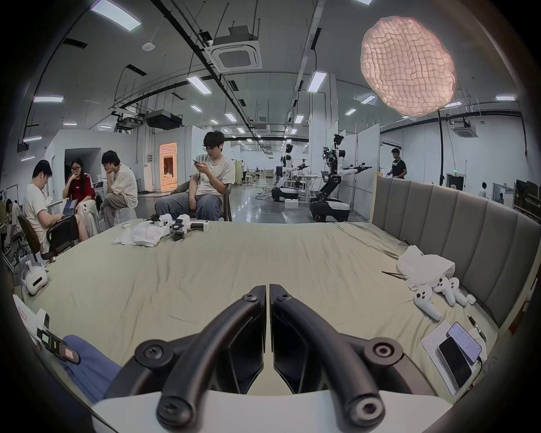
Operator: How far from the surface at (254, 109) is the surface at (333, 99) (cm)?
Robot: 386.5 centimeters
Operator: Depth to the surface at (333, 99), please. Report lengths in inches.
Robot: 191.5 inches
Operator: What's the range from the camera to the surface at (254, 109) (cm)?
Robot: 680.2 centimeters
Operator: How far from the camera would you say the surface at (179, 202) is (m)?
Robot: 1.262 meters
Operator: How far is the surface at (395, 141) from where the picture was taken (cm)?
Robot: 599.6 centimeters
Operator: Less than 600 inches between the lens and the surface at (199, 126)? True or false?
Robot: true
